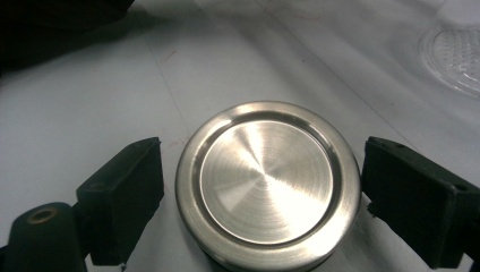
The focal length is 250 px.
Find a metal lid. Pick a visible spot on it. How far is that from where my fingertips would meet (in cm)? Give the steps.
Where the fingertips would meet: pixel (259, 150), depth ≈ 11.2 cm
Metal lid: pixel (267, 188), depth ≈ 9.4 cm
Forward = object depth - fingertip depth = 9.4 - 11.2 = -1.8 cm
Right of the fingertips ≈ 0.2 cm
Down from the fingertips ≈ 1.4 cm
Total distance = √(forward² + right² + down²) = √((-1.8)² + 0.2² + 1.4²) = 2.3 cm
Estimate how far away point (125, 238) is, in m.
0.066
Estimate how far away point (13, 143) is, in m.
0.142
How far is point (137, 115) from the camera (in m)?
0.144
